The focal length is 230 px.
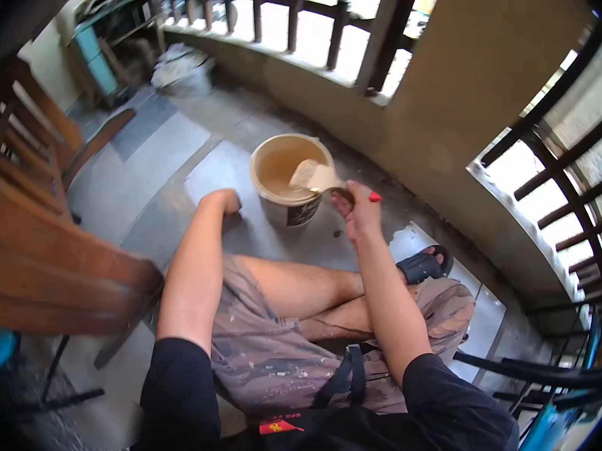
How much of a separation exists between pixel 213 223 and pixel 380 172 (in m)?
0.597

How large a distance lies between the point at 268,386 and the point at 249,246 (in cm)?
37.2

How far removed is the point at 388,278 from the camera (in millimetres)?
377

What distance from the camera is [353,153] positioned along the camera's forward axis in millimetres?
764

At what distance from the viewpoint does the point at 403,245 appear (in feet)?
2.119

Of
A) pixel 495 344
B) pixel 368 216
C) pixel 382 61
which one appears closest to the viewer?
pixel 368 216

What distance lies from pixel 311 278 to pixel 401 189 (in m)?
0.502

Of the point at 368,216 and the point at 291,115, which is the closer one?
the point at 368,216

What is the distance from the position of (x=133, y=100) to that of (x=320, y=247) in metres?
1.080

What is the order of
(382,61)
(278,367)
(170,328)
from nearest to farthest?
(170,328), (278,367), (382,61)

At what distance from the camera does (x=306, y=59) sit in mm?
619

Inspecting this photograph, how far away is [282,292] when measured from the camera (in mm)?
404

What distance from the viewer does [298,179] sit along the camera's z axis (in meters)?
0.472

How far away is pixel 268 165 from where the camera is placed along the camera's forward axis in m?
0.569

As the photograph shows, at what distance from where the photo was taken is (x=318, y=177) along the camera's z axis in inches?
18.34

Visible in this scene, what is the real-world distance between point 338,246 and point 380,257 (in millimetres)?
242

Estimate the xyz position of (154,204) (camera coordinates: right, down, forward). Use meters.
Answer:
(-0.466, -0.062, 0.626)

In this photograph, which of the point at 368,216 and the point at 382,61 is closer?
the point at 368,216

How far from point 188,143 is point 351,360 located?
2.579 feet

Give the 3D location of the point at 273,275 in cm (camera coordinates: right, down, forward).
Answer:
(-5.1, 9.1, 41.5)

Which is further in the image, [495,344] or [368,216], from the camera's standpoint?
[495,344]

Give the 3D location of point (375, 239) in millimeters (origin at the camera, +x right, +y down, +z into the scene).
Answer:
(133, 25, 400)

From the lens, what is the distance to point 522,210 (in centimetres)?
48.0
